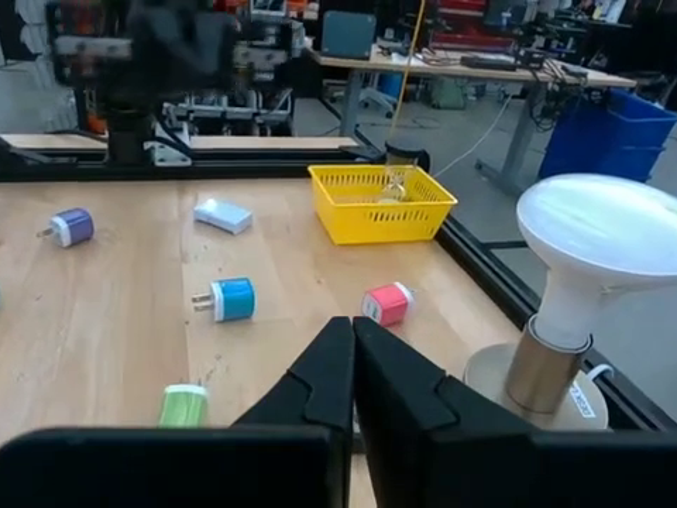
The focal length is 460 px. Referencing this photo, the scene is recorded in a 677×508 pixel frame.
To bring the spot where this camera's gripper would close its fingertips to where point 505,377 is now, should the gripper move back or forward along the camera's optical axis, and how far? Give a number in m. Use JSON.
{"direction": "forward", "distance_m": 0.245}

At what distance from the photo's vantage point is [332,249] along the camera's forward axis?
52.1 centimetres

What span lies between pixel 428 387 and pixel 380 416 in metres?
0.013

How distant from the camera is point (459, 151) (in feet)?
11.232

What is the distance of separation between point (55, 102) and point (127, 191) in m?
2.363

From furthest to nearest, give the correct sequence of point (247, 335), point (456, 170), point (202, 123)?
point (456, 170), point (202, 123), point (247, 335)

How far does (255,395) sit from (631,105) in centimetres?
318.8

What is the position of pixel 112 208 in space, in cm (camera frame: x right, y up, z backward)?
(-27.3, 5.5, -53.1)

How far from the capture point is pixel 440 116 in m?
4.211

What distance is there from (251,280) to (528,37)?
3.111 metres

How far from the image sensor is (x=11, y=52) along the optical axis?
328.3 centimetres

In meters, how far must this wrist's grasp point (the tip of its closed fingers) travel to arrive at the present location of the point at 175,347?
0.287

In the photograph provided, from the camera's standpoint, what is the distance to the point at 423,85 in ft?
14.392

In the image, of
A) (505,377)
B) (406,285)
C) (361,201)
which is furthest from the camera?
(361,201)

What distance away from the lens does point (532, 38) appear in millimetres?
2935

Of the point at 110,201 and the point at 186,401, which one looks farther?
the point at 110,201

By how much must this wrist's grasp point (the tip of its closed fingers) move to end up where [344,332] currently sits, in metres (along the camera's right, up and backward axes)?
(-0.001, 0.003, 0.015)

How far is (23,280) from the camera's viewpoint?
15.71 inches

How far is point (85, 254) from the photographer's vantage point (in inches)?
17.49

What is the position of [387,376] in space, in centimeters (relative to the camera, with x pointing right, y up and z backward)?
(0.8, -2.0, -7.5)

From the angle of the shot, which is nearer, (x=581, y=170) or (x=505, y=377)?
(x=505, y=377)

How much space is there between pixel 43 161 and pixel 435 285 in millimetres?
507

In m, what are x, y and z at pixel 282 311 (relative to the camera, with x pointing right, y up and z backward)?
(-0.052, -0.052, -0.416)

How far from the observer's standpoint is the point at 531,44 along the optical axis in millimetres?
2885

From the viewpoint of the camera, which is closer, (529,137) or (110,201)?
(110,201)

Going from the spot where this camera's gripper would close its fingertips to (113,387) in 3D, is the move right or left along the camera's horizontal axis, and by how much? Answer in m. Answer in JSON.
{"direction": "left", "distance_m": 0.164}

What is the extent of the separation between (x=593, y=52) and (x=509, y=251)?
2.565m
